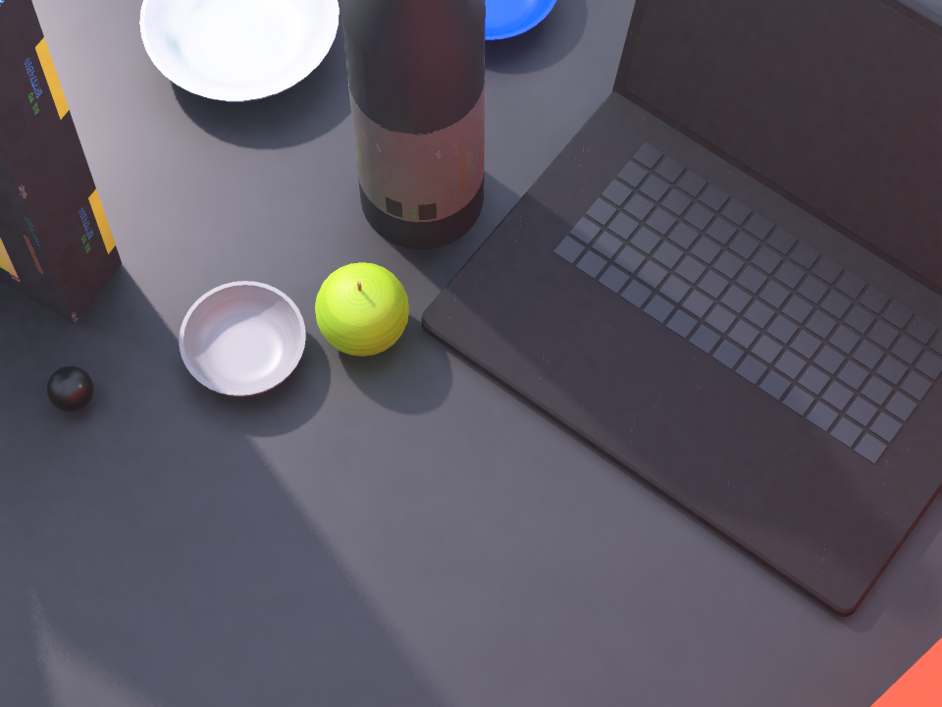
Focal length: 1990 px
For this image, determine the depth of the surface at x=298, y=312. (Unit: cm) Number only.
135
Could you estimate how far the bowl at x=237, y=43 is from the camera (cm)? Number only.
147
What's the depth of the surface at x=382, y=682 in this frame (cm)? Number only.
127
